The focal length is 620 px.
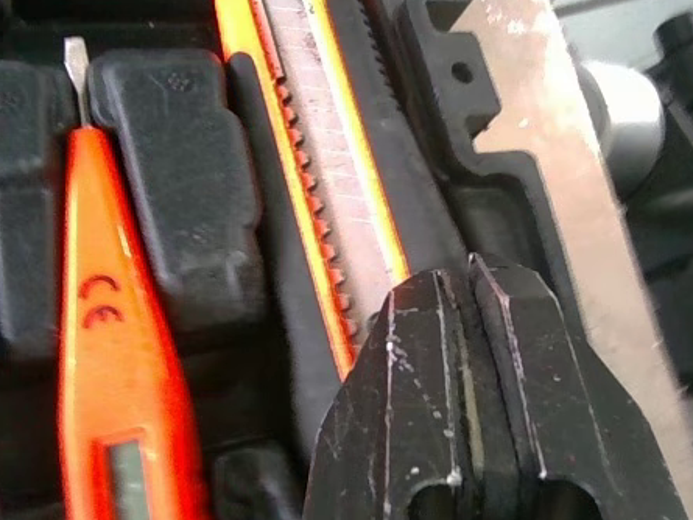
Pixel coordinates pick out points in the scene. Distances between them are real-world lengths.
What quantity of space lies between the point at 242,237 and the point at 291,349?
2.0cm

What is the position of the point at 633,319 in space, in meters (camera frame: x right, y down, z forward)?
(0.063, 0.013, 0.129)

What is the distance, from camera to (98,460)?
8.7 cm

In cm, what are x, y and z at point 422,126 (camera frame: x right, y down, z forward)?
(1.5, -2.6, 11.7)

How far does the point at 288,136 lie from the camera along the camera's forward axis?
11.1cm

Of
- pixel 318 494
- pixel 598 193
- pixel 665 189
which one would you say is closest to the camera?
pixel 318 494

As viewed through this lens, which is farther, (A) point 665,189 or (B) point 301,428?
(A) point 665,189

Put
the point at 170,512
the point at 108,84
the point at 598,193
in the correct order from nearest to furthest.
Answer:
the point at 170,512 → the point at 108,84 → the point at 598,193

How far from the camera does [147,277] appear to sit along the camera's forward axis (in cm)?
9.8

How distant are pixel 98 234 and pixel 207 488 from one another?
0.042m

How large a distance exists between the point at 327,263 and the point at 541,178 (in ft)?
0.143

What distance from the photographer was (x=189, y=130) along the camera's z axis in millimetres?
106

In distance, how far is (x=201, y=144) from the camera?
0.347 ft

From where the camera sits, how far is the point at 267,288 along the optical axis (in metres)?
0.105

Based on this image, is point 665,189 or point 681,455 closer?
point 681,455

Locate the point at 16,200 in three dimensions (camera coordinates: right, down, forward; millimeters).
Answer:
(-51, -9, 99)

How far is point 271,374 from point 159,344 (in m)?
0.020

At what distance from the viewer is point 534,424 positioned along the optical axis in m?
0.059

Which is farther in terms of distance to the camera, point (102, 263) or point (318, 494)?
point (102, 263)

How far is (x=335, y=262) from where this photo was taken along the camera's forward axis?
0.105m

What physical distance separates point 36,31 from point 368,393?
99 millimetres

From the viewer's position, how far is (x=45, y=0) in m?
0.119

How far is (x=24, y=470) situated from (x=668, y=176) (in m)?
0.300
